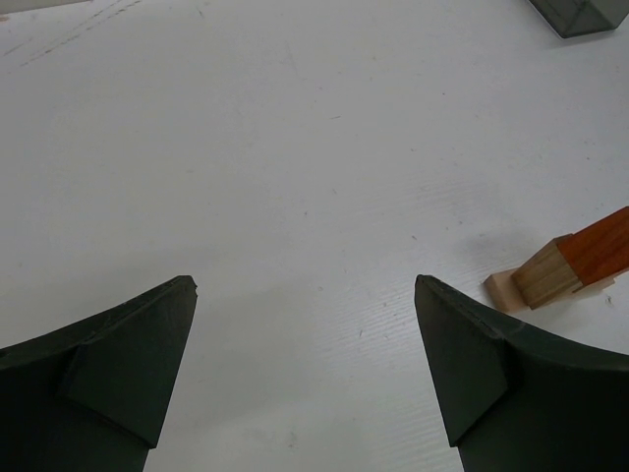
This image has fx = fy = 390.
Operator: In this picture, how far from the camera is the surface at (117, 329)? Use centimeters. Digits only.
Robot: 9.3
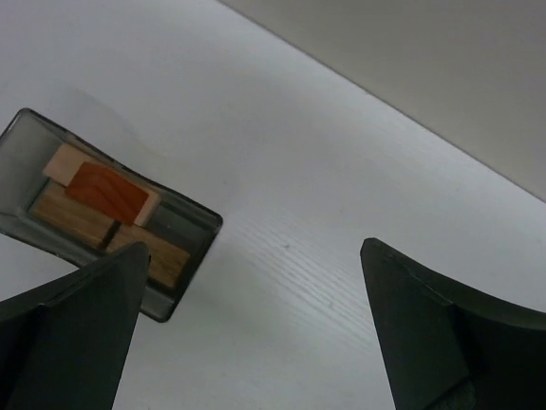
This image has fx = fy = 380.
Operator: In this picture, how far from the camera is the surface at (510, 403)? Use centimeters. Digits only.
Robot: 6.3
